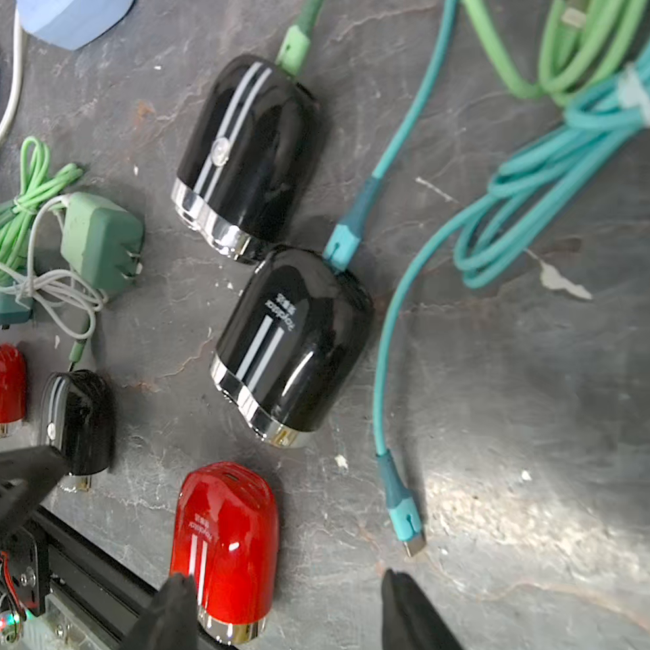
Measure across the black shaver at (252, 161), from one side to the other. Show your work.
Real size ≈ 5.2 cm
Edges: (192, 133), (304, 185)
Size in pixels = √((304 − 192)² + (185 − 133)²) = 123 px
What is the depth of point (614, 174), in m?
0.126
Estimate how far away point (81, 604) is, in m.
0.345
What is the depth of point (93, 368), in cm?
30.9
